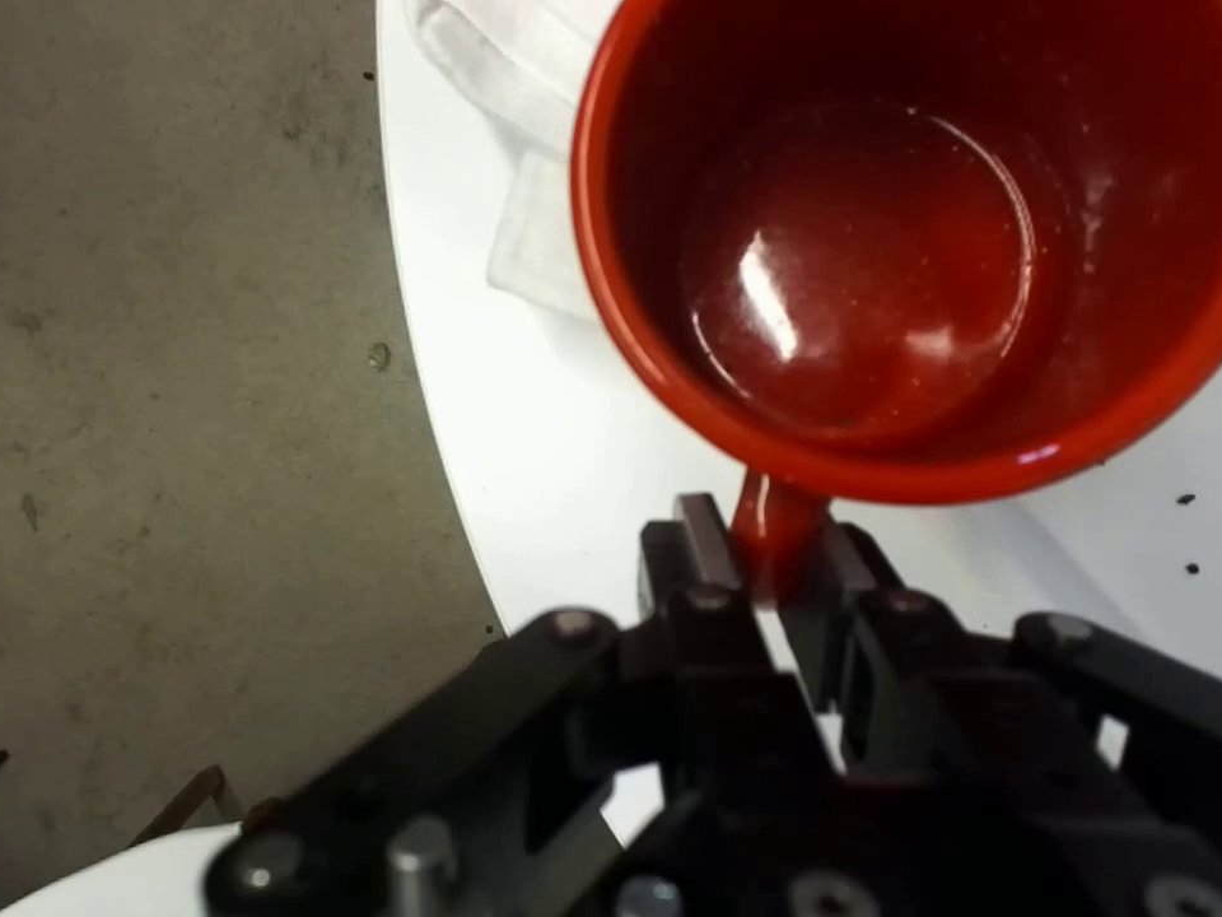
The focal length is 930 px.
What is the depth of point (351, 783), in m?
0.092
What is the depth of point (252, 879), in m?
0.079
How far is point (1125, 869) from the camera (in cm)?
7.5
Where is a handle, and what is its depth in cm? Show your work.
Position in the image: (780, 513)
Edge pixels: (732, 522), (803, 550)
Apparent size = sqrt((803 - 732)^2 + (550 - 522)^2) = 76 px
Physical size ≈ 1.2 cm
Distance = focal length * physical size / apparent size = 930 * 1.2 / 76 = 14.7 cm
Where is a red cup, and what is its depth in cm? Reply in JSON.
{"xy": [938, 201], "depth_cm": 16.2}
